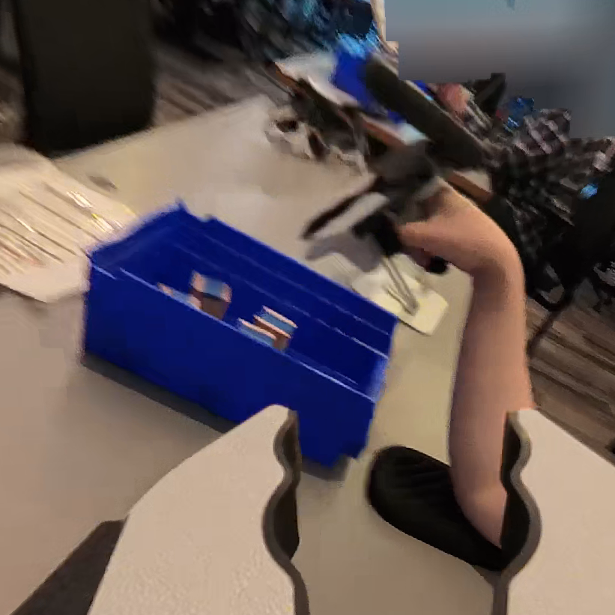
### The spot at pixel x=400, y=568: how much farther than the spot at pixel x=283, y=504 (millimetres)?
414

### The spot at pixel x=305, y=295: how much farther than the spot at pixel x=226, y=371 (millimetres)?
174

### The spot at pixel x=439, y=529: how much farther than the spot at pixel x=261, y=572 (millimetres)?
474

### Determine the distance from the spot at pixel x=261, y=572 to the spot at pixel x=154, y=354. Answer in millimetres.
535

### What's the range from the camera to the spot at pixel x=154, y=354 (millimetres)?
598

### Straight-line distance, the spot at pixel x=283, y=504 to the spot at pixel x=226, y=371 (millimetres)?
492

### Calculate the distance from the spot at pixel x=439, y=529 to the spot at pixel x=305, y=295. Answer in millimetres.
329

